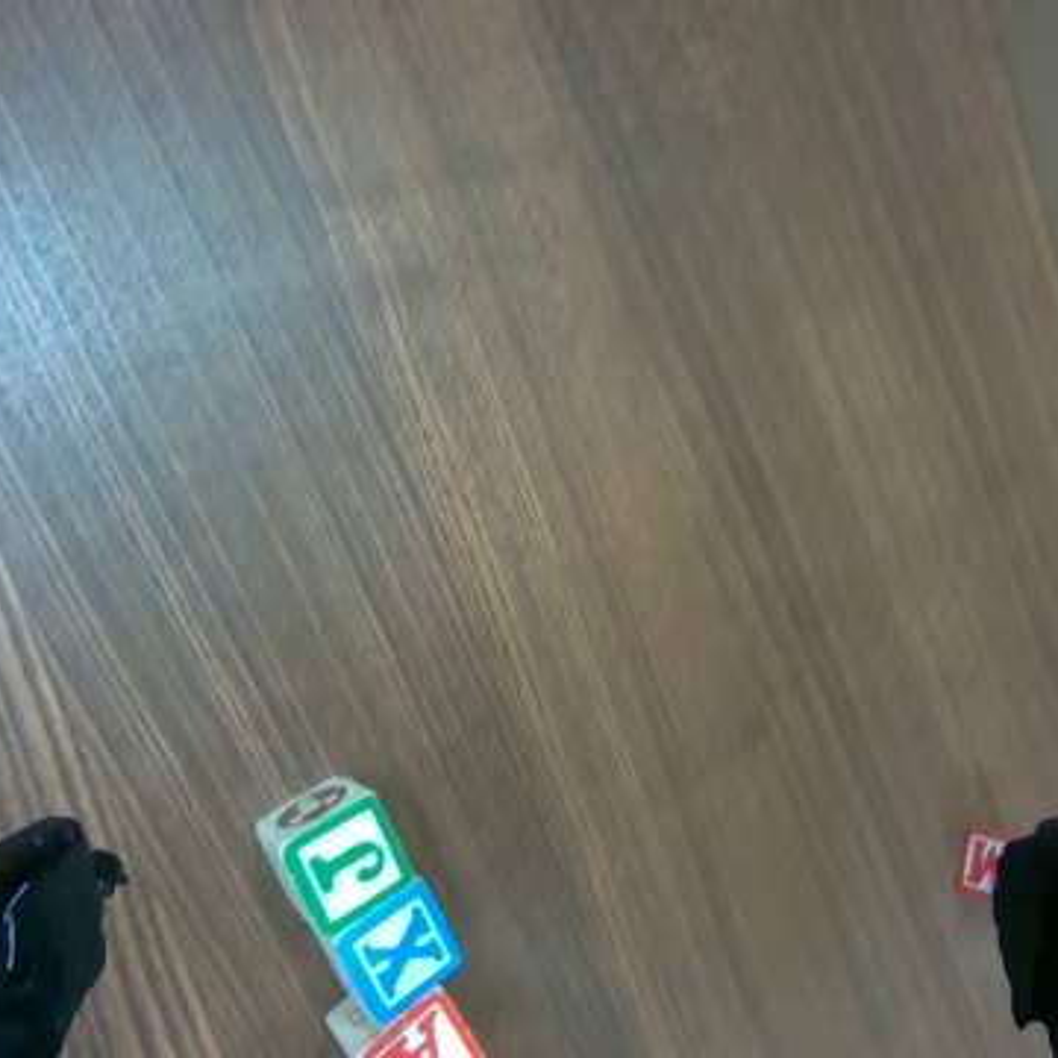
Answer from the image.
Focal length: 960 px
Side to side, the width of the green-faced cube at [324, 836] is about 3 cm.
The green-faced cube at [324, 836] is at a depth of 26 cm.
